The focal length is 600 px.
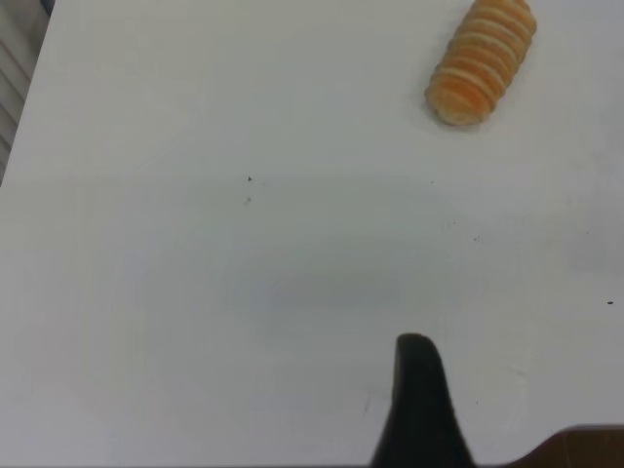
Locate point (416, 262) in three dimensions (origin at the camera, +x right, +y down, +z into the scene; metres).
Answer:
(0.077, 0.017, 0.467)

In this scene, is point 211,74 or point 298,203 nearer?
point 298,203

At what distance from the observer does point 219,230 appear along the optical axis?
1.599ft

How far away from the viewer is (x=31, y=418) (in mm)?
427

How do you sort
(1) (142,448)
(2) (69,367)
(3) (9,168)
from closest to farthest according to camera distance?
(1) (142,448)
(2) (69,367)
(3) (9,168)

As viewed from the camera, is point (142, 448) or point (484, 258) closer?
point (142, 448)

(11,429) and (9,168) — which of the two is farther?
(9,168)

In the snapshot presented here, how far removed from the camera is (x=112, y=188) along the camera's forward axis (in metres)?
0.51

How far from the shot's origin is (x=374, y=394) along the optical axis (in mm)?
101

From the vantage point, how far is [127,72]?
1.859 ft

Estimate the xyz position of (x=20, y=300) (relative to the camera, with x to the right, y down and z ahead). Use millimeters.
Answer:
(-231, 46, 468)

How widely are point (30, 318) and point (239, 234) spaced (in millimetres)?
170

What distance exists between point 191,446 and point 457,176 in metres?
0.29

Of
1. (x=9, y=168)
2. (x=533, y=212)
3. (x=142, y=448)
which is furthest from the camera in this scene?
(x=9, y=168)

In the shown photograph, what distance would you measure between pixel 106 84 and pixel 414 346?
0.37 metres

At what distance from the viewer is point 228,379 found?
433mm

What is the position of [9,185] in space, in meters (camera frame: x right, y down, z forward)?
(-0.264, -0.048, 0.516)

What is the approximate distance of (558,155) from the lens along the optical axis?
0.51 meters

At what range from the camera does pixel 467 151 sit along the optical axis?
0.51 meters

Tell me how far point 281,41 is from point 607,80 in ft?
0.98

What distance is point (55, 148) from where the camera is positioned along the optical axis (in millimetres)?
531

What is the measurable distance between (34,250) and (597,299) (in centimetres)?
44.0

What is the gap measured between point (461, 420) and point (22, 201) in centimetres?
39.3
